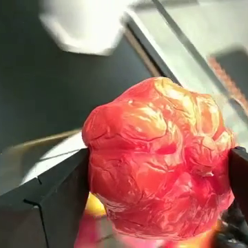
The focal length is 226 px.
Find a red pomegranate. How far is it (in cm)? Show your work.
Position in the image: (158, 155)
Endpoints: (89, 162), (227, 162)
Apparent size = 227 − 89 = 138 px
Physical size ≈ 6.2 cm
Distance = focal length × physical size / apparent size = 226 × 6.2 / 138 = 10.2 cm
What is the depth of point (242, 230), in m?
0.263
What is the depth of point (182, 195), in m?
0.096
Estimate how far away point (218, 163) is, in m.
0.100
